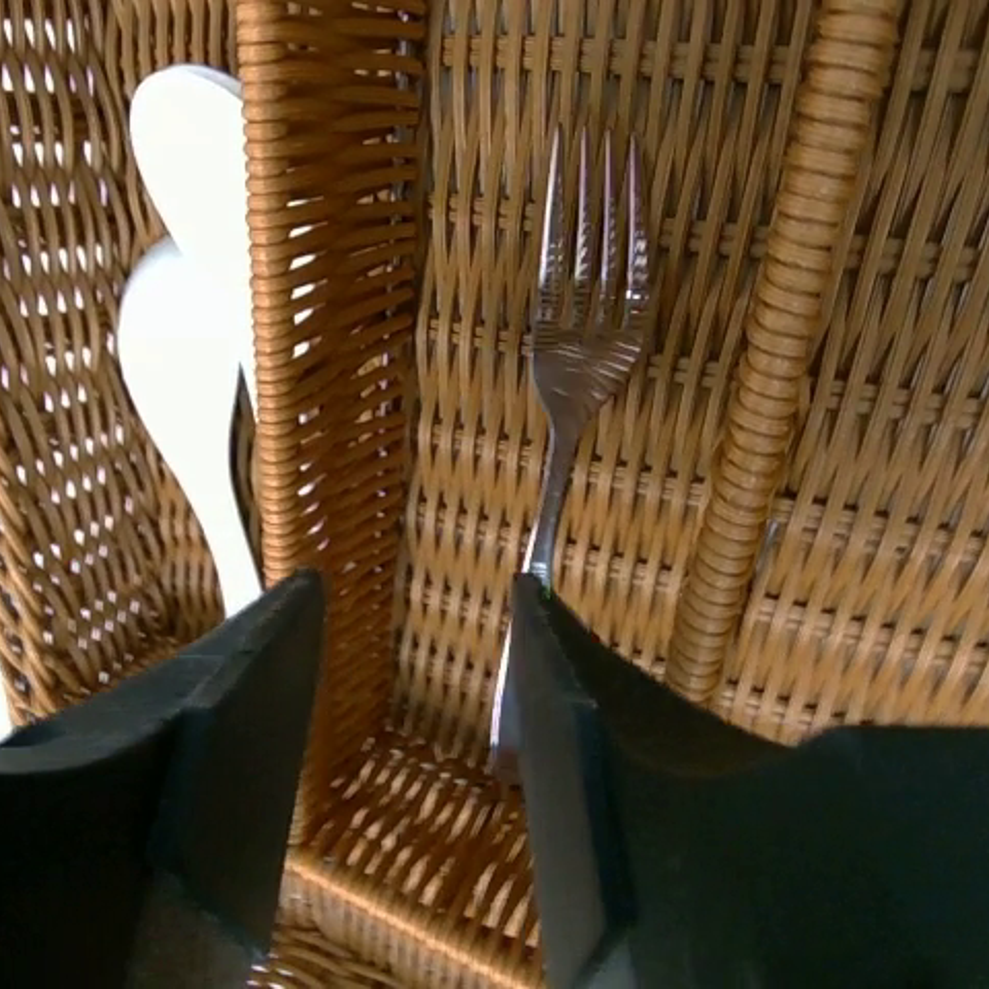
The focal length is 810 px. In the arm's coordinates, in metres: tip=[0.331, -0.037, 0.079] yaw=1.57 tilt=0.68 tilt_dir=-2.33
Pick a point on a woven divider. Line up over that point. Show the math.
Woven divider: pixel (334, 310)
Spot straight below the gripper: (536, 489)
Gap right in the image ~ -0.033 m
Gap up in the image ~ 0.044 m
Image right, in the arm's axes = (cos(yaw), sin(yaw)) = (cos(1.57), sin(1.57)) = (0.001, 1.000)
Image up, in the arm's axes = (-sin(yaw), cos(yaw)) = (-1.000, 0.001)
Move = gap right * image right + gap up * image up = -0.033 * (0.001, 1.000) + 0.044 * (-1.000, 0.001) = (-0.044, -0.033) m
Goal = tip + move = (0.331, -0.037) + (-0.044, -0.033) = (0.287, -0.070) m
Distance to move = sqrt((-0.044)**2 + (-0.033)**2) = 0.055 m
Lined up before the move (within 0.02 m)? 0.055 >= 0.02, so no
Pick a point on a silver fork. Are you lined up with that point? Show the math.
Silver fork: pixel (575, 340)
Spot straight below the gripper: (536, 489)
Gap right in the image ~ 0.008 m
Gap up in the image ~ 0.036 m
Image right, in the arm's axes = (cos(yaw), sin(yaw)) = (cos(1.57), sin(1.57)) = (0.001, 1.000)
Image up, in the arm's axes = (-sin(yaw), cos(yaw)) = (-1.000, 0.001)
Move = gap right * image right + gap up * image up = 0.008 * (0.001, 1.000) + 0.036 * (-1.000, 0.001) = (-0.036, 0.008) m
Goal = tip + move = (0.331, -0.037) + (-0.036, 0.008) = (0.295, -0.029) m
Distance to move = sqrt((-0.036)**2 + 0.008**2) = 0.037 m
Lined up (within 0.02 m)? 0.037 >= 0.02, so no
